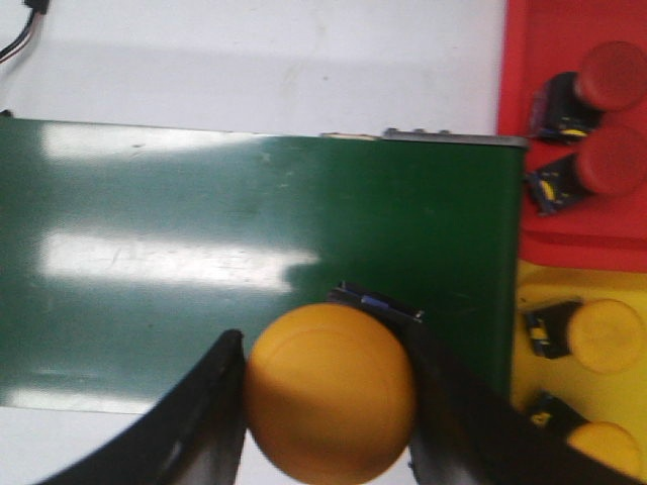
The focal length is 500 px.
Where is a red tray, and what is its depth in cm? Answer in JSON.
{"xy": [601, 232], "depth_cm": 32.8}
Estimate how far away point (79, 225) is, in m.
0.262
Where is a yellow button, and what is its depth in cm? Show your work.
Location: (605, 332)
Edge pixels: (597, 301), (615, 372)
Size in pixels = √((615 - 597)² + (372 - 301)²) = 73 px
Physical size ≈ 3.6 cm
Distance = focal length · physical size / size in pixels = 500 · 3.6 / 73 = 24.7 cm
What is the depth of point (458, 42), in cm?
34.3
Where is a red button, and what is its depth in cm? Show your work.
Location: (612, 76)
Edge pixels: (611, 41), (611, 110)
Size in pixels = 110 - 41 = 69 px
Physical size ≈ 3.6 cm
Distance = focal length · physical size / size in pixels = 500 · 3.6 / 69 = 26.1 cm
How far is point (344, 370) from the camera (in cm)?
9.4
